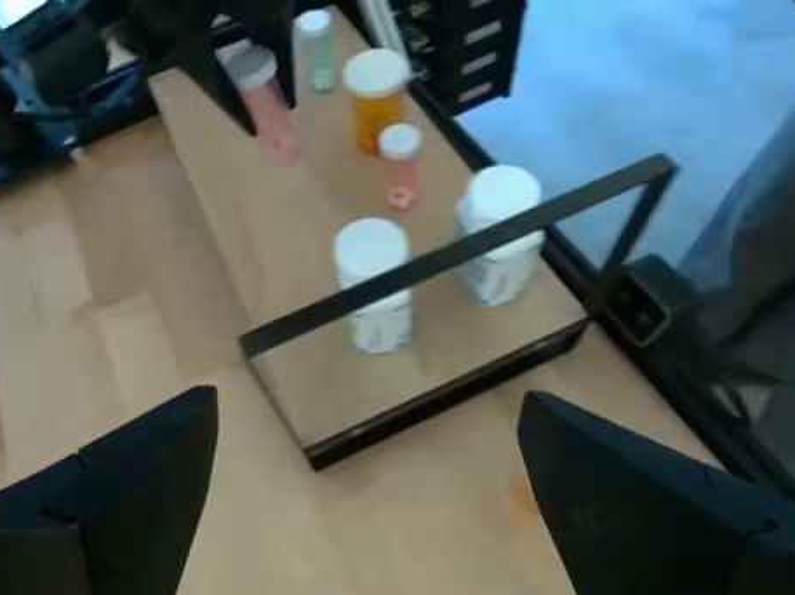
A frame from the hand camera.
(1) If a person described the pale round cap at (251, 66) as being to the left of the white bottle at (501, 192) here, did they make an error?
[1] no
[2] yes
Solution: [1]
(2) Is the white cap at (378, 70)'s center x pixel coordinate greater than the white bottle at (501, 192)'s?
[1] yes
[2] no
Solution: [2]
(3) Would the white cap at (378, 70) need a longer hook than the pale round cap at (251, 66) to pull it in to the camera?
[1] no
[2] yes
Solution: [2]
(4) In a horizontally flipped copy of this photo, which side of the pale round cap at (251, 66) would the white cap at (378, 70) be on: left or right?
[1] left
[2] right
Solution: [1]
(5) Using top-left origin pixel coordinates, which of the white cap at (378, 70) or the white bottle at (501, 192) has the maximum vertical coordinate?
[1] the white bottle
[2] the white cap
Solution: [1]
